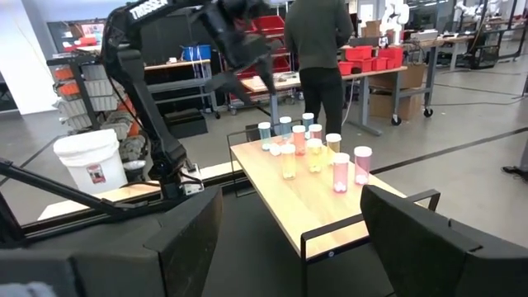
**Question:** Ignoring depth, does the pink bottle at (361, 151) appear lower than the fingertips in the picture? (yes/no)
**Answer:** No.

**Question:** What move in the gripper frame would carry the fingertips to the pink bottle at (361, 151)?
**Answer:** 14.4 cm to the right / 9.7 cm down / 30.4 cm forward.

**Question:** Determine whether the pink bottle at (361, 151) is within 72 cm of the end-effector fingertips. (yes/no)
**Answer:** Yes.

